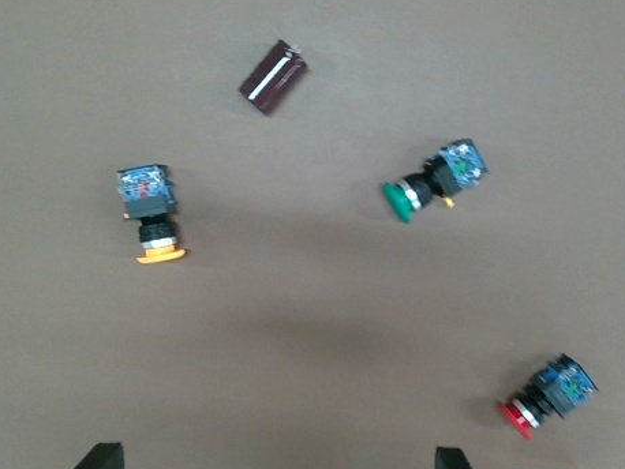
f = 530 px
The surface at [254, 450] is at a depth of 494 millimeters.
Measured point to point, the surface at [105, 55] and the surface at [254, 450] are 374 millimeters apart.
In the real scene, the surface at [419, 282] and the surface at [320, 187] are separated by 121 millimeters, point to point.
